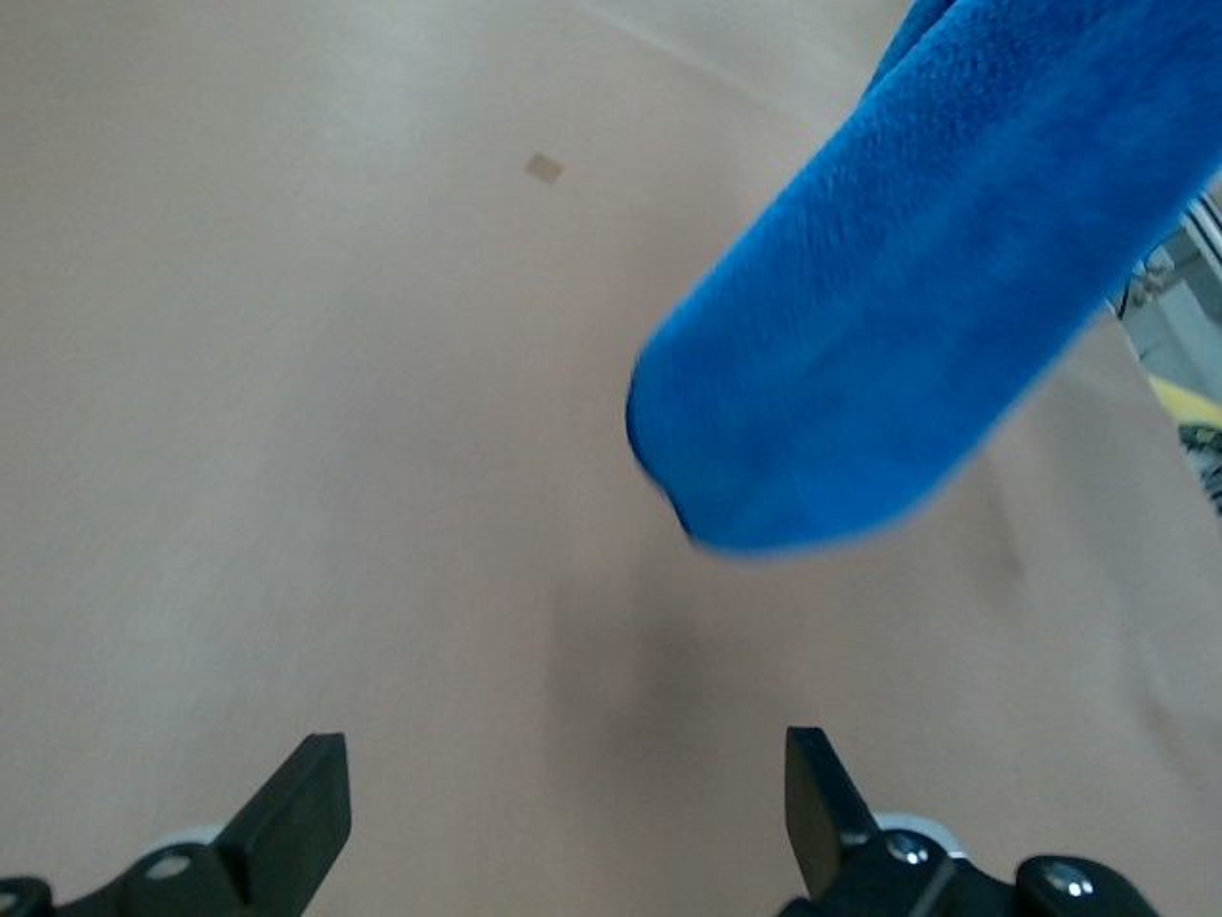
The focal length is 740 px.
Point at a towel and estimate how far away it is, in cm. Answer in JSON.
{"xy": [1024, 144], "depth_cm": 17.8}
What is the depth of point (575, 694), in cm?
35.5
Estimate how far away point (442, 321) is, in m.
0.441
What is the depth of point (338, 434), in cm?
37.3
